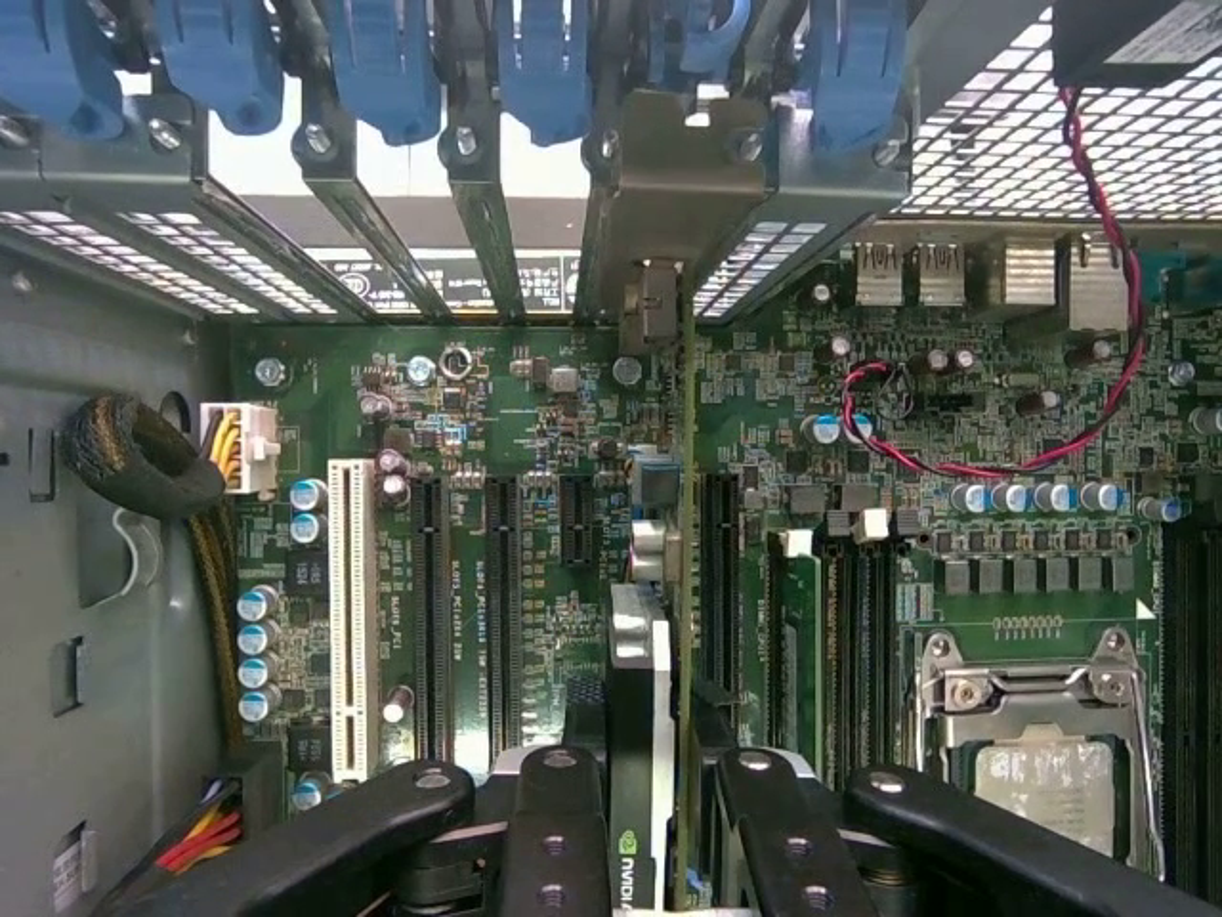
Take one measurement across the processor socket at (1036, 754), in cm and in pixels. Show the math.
Physical span ≈ 7.2 cm
Edges: (917, 757), (1150, 752)
Span in pixels = sqrt((1150 - 917)^2 + (757 - 752)^2) = 233 px
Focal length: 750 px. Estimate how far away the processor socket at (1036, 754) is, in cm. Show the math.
Depth = focal length * physical span / span in pixels = 750 * 7.2 / 233 = 23.2 cm
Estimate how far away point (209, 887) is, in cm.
7.6
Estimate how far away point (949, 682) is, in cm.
22.0
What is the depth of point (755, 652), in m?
0.219
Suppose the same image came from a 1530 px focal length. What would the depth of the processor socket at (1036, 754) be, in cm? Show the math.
Depth = focal length * physical span / span in pixels = 1530 * 7.2 / 233 = 47.3 cm
